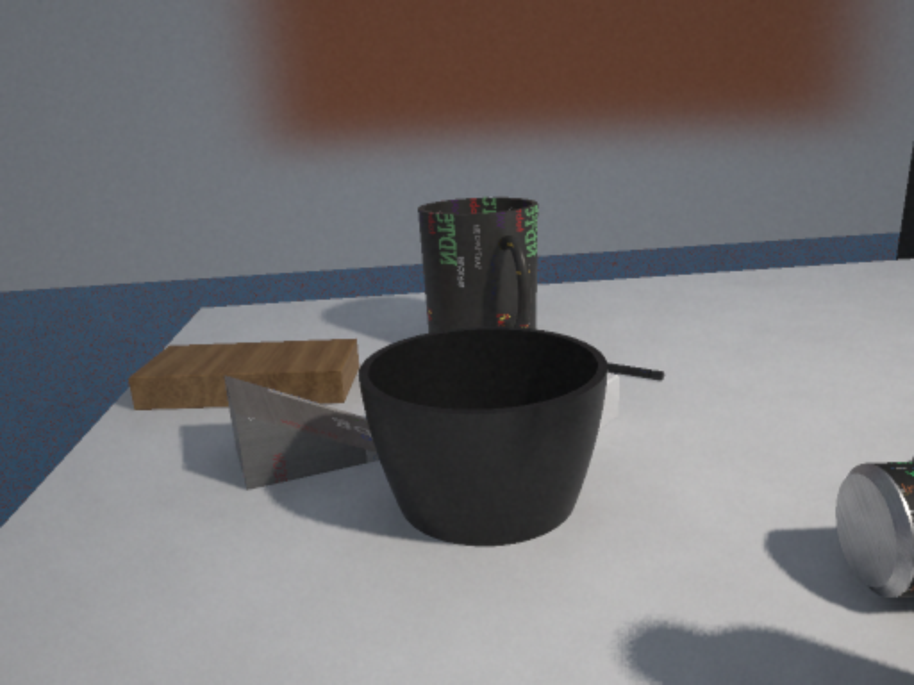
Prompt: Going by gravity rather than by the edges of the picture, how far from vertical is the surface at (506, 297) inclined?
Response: around 1°

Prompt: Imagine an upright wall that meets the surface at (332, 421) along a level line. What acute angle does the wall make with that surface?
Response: around 61°

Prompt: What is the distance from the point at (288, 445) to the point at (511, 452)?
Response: around 15 cm

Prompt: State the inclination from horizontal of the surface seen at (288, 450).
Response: around 90°

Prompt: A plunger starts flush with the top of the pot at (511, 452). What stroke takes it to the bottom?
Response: around 7 cm

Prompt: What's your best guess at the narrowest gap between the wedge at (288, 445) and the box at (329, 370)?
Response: around 3 cm

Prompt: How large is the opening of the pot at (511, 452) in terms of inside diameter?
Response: around 11 cm

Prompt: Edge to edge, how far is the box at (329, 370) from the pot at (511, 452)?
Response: around 11 cm

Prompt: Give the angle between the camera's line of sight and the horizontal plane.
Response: around 18°

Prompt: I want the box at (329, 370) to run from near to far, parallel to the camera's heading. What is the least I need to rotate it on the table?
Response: around 88°

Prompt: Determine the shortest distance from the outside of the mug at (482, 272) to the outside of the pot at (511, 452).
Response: around 11 cm

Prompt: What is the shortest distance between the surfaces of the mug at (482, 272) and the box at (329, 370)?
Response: around 6 cm

